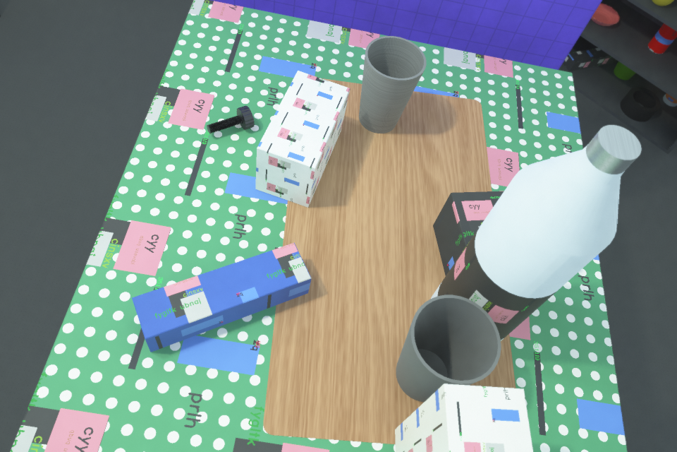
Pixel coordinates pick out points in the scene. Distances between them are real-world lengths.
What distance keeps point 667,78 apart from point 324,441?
1.66 meters

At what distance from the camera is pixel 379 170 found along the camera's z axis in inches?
28.80

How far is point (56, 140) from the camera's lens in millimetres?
1480

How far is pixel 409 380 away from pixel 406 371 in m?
0.01

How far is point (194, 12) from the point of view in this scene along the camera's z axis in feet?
2.74

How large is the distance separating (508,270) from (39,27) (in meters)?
1.71

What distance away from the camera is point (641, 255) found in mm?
1560

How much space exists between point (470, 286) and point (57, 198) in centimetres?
120.1

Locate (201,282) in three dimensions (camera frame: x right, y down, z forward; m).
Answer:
(-0.140, 0.057, 0.574)

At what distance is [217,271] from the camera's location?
582mm

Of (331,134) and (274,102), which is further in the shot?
(274,102)

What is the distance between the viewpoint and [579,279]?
0.69m

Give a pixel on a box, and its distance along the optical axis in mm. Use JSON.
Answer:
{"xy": [221, 296], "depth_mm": 569}

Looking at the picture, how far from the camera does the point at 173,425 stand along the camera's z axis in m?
0.54

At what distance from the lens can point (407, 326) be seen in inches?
24.56

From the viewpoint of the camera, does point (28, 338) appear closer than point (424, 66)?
No

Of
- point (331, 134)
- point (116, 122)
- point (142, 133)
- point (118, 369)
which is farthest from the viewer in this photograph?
point (116, 122)

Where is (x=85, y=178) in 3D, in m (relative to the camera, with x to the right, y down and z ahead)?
(-0.643, -0.121, 1.433)
